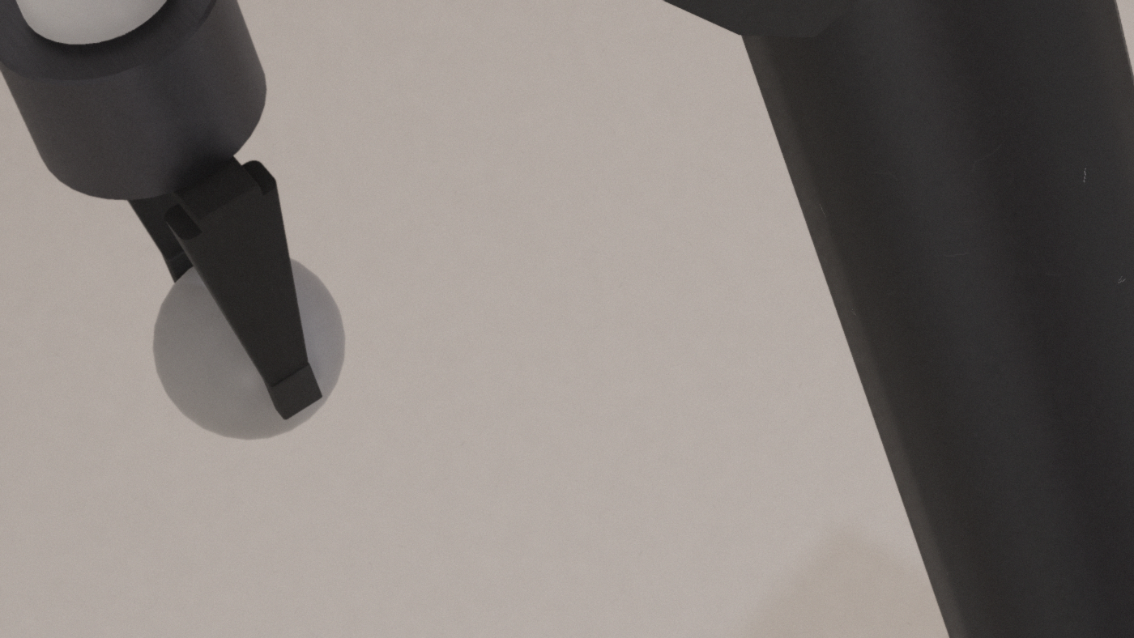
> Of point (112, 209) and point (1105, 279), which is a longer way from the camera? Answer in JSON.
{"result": "point (112, 209)"}
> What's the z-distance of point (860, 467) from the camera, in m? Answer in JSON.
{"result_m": 2.20}
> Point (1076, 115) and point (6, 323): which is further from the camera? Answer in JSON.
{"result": "point (6, 323)"}
